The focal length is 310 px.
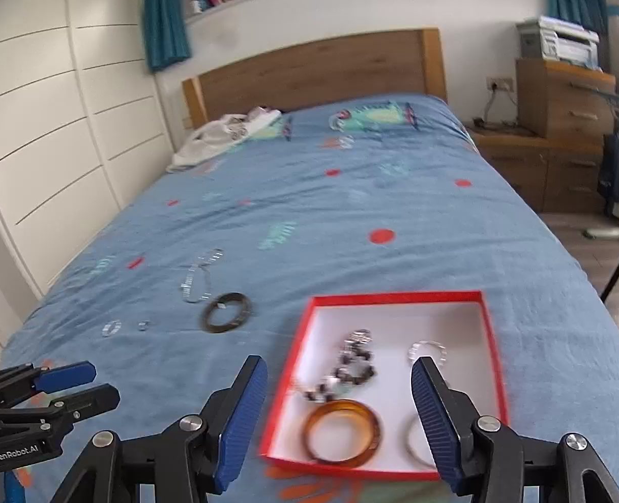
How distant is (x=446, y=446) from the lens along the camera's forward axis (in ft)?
0.222

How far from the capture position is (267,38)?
1.555 meters

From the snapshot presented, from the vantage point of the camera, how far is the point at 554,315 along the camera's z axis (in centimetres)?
29.4

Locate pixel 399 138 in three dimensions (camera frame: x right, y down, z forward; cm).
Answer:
(32.8, -43.6, 110.3)

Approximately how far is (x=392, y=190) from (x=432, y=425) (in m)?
0.657

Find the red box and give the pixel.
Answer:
(468, 342)

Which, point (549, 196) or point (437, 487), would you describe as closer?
point (437, 487)

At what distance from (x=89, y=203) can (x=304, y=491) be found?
1677mm

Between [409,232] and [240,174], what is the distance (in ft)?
2.395

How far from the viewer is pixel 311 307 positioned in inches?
14.65

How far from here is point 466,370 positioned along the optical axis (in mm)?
276

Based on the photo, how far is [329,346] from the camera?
1.161 feet

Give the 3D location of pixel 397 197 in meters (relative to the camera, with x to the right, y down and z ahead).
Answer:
(0.189, -0.120, 0.660)

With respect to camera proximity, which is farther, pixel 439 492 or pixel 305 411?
pixel 305 411

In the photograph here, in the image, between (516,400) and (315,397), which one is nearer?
(516,400)

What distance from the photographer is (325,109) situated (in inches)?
56.14

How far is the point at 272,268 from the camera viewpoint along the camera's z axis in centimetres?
51.8

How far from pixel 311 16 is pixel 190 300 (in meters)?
1.731
